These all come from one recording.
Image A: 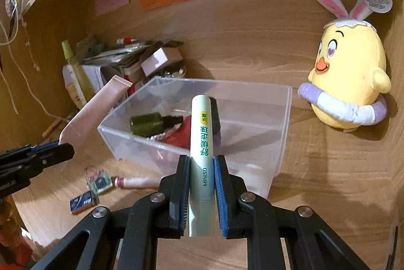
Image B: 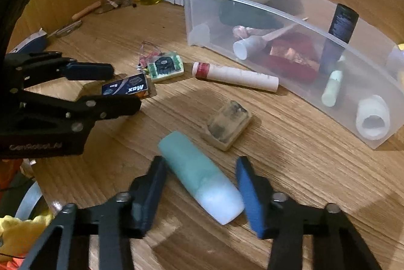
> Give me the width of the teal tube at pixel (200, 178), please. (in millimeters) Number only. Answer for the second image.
24
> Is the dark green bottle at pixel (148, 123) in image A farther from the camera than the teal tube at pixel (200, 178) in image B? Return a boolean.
true
